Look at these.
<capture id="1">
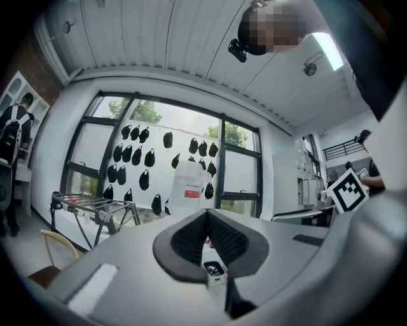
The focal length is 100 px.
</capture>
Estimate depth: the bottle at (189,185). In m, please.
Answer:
0.73 m
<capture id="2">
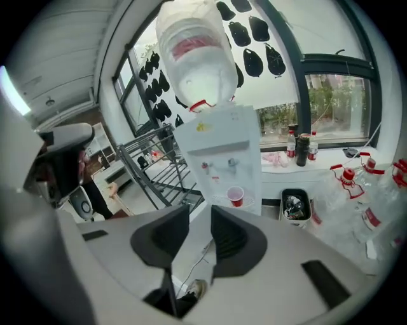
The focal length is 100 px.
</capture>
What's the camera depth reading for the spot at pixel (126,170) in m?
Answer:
2.06 m
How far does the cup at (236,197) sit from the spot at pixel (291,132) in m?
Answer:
0.60 m
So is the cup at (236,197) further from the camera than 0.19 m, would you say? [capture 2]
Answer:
yes
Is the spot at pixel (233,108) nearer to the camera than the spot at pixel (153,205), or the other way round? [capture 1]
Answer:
the spot at pixel (153,205)
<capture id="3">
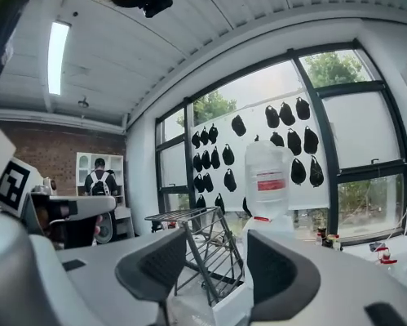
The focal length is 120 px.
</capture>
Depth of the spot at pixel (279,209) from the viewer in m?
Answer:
0.59 m
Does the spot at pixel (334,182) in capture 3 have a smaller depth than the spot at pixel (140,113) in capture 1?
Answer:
yes
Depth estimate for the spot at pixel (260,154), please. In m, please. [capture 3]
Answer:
0.65 m
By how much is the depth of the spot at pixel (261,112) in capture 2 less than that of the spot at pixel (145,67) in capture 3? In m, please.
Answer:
0.84 m
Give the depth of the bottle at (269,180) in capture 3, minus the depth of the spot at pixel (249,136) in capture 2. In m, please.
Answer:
0.36 m
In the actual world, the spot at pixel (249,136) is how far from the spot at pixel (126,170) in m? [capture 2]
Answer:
2.78 m
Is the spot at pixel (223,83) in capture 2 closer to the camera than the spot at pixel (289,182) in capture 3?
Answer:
yes
